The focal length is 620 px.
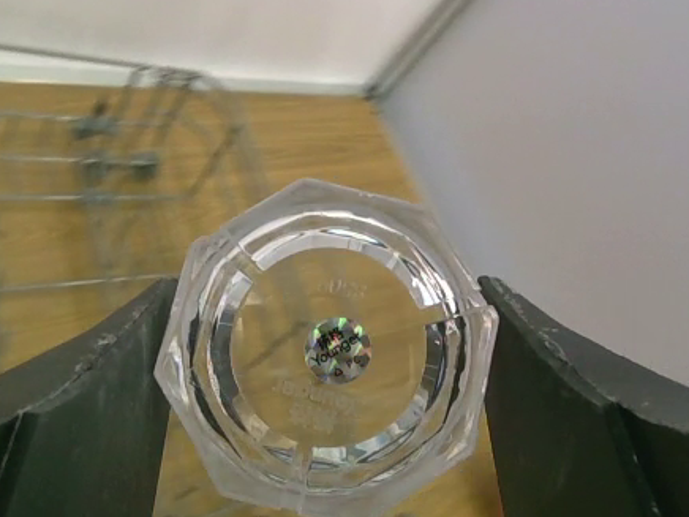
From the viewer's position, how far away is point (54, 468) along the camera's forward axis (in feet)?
0.27

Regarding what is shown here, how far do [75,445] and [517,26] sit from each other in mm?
858

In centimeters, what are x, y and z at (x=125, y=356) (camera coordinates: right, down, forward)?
(-3.8, 1.7, 10.7)

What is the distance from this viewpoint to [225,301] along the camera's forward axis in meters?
0.12

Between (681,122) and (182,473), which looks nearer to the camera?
(182,473)

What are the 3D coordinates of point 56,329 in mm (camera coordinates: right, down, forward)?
(-254, 62, 544)

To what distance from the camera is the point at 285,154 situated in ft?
2.66

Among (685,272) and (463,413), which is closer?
(463,413)

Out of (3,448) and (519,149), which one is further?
(519,149)

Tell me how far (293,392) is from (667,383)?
0.07 meters

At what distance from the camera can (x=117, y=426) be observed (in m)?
0.10

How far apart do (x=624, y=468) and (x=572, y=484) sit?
19 mm

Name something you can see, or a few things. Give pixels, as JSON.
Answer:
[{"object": "clear glass cup", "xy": [326, 350]}]

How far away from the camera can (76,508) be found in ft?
0.29

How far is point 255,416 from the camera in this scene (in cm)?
12.0

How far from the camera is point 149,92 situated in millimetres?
738

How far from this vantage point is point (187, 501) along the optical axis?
1.753 ft

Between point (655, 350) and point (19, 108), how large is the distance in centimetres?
77.4
